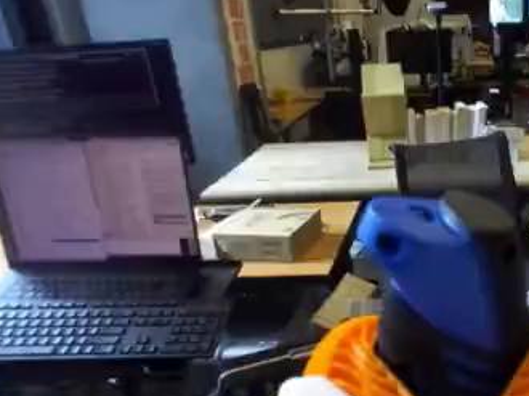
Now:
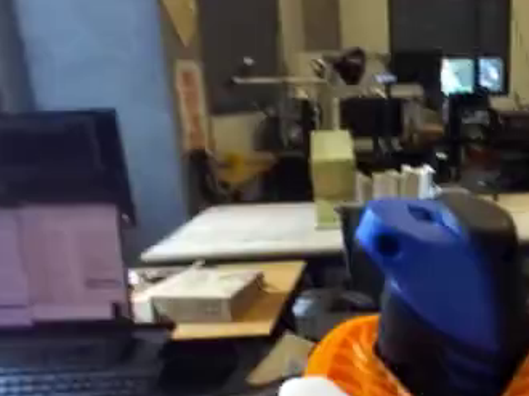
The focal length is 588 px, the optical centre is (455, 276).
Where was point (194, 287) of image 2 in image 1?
[254, 226]
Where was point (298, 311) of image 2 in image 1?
[355, 253]
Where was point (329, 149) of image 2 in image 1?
[379, 84]
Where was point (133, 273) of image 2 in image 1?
[196, 210]
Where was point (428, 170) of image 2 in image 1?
[481, 107]
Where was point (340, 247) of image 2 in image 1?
[392, 188]
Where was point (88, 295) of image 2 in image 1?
[157, 231]
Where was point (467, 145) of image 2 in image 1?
[517, 80]
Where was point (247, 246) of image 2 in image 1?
[303, 184]
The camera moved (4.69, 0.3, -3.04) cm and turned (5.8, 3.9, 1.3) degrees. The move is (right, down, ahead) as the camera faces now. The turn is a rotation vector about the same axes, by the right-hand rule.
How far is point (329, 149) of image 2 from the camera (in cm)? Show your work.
Match in image 1: (379, 84)
Lens distortion: small
Without the rotation = (379, 84) rotated by (-5.8, -3.9, -1.3) degrees = (337, 148)
Shift in x = 337 - 329 = 8 px, too small to triangulate
Estimated depth: about 206.6 cm
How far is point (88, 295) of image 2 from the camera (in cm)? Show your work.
Match in image 1: (157, 231)
Lens distortion: small
Without the rotation = (157, 231) rotated by (-5.8, -3.9, -1.3) degrees = (105, 298)
Shift in x = 105 - 88 = 17 px
Pixels from centre = 105 - 455 = -350 px
Depth = (focal length * move right - pixels from centre * move ahead) / shift = (588 * 4.69 - (-350) * (-3.04)) / 17 = (2757.72 - 1064) / 17 = 1693.72 / 17 = 99.6 cm
